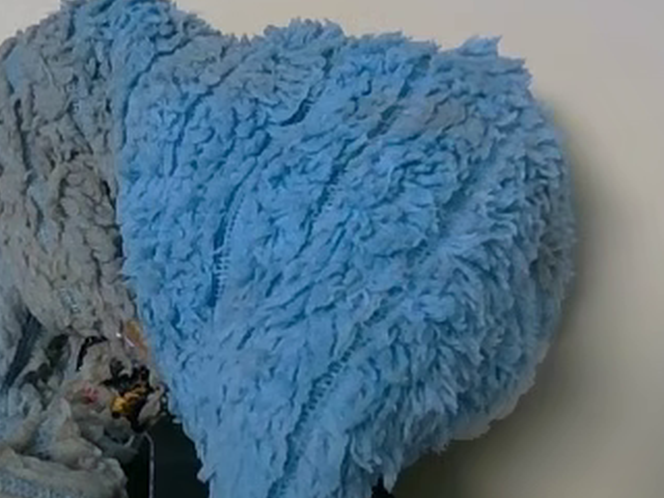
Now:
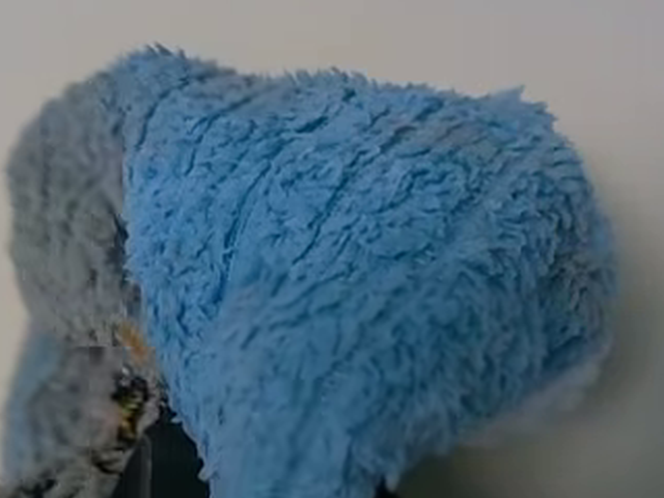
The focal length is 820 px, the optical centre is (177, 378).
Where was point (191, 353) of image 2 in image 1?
moved
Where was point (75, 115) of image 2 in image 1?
moved
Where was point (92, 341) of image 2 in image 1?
moved
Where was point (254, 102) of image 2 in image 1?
moved
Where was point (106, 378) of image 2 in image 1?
moved
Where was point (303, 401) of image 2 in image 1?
moved
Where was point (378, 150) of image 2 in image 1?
moved
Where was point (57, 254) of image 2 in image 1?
moved
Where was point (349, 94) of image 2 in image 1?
moved
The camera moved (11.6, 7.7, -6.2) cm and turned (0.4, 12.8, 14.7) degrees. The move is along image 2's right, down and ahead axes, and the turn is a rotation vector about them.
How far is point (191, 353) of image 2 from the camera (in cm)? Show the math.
In image 1: it moved, so can't triangulate
Depth ~ 10.0 cm
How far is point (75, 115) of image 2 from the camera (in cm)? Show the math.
In image 1: it moved, so can't triangulate
Depth ~ 11.6 cm
